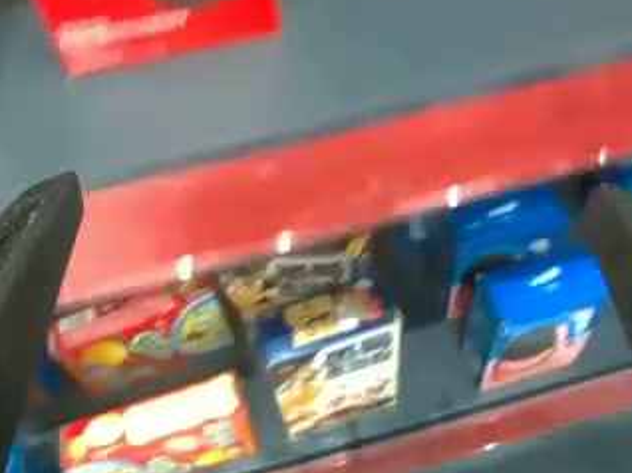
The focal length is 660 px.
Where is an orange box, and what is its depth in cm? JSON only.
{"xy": [177, 432], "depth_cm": 52.2}
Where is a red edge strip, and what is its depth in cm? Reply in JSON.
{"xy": [350, 179], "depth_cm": 26.8}
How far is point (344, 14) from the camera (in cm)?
29.8
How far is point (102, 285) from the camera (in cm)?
27.3
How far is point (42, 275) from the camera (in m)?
0.10
